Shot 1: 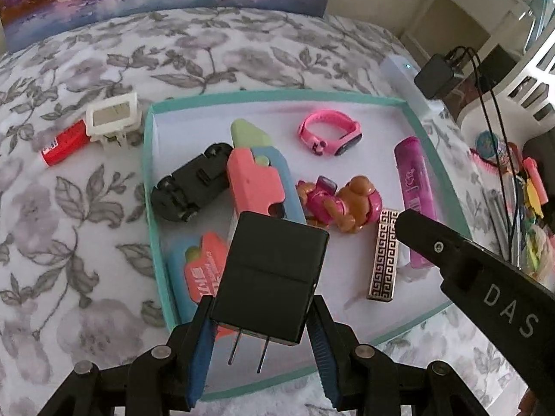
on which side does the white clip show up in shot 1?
left
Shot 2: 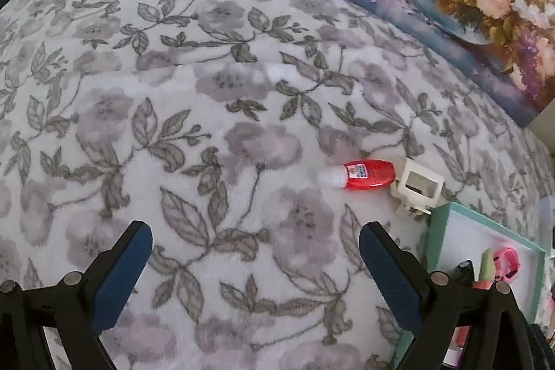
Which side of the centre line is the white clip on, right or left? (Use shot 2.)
right
